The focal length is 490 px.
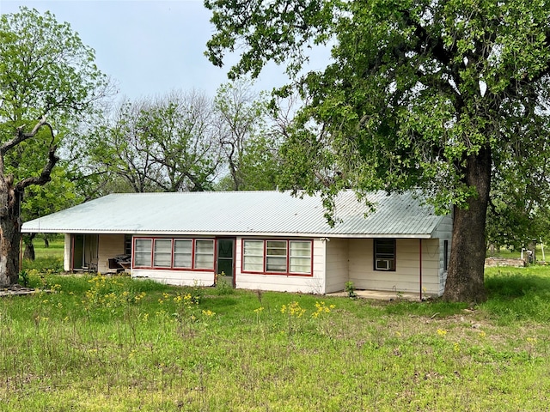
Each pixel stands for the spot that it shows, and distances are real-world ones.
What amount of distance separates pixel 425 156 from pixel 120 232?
44.2 feet

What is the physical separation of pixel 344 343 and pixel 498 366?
2.48 m

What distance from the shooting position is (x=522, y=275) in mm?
22359

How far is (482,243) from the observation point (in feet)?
44.7

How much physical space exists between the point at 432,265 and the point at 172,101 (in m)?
30.0

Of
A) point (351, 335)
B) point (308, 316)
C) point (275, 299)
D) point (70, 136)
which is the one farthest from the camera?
point (70, 136)

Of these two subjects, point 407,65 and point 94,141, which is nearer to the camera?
point 407,65

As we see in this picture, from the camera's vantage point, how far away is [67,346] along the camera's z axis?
780 cm

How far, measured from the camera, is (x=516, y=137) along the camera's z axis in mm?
12641

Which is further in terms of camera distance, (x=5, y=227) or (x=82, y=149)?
(x=82, y=149)

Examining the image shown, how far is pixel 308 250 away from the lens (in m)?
17.4

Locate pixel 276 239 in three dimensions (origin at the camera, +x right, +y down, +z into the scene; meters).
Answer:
(0.05, 1.22, 17.94)

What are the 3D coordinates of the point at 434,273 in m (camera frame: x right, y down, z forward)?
(5.48, 2.32, 16.69)

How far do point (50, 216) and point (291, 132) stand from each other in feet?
54.1

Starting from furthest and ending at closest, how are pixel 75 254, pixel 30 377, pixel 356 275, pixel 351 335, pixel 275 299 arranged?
1. pixel 75 254
2. pixel 356 275
3. pixel 275 299
4. pixel 351 335
5. pixel 30 377

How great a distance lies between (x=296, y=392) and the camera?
19.9ft

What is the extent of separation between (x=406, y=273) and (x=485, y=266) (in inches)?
655

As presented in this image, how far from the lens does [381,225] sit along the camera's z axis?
1677 cm

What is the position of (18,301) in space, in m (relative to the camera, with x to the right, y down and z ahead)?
(-6.72, 2.51, 12.73)

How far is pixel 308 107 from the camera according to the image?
1299 centimetres

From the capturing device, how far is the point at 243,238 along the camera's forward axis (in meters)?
18.5

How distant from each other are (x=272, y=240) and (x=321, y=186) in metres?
4.75

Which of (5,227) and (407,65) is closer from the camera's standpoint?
(407,65)
